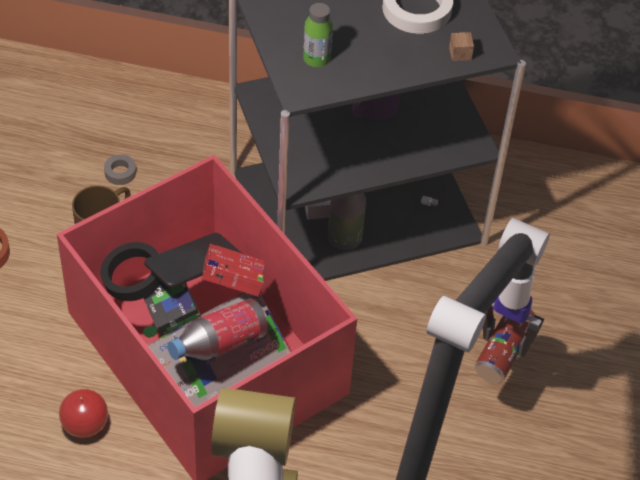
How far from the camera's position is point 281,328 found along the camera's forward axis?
2607mm

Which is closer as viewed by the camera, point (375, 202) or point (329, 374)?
point (329, 374)

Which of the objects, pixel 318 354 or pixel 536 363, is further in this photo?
pixel 536 363

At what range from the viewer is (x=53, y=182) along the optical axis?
2.784 meters

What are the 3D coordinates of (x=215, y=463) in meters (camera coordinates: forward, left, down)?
(2.409, 0.164, 0.351)

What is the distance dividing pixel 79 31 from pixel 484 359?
105.6 cm

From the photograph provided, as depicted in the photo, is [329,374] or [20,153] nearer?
[329,374]

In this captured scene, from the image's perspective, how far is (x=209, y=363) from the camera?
2432 mm

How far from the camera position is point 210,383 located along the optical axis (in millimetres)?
2428

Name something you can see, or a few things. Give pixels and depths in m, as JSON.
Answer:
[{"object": "can", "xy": [501, 350], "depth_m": 2.439}]

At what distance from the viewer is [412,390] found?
2546mm

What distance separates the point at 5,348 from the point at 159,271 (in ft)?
1.061

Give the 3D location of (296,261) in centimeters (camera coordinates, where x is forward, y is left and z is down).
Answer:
(244.5, 3.7, 3.4)

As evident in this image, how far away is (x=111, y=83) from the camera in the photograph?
2938 mm

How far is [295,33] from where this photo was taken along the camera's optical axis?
94.24 inches

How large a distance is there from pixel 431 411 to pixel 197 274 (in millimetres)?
573

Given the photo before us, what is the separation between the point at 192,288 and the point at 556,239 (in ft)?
2.160

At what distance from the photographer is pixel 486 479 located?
2.450 metres
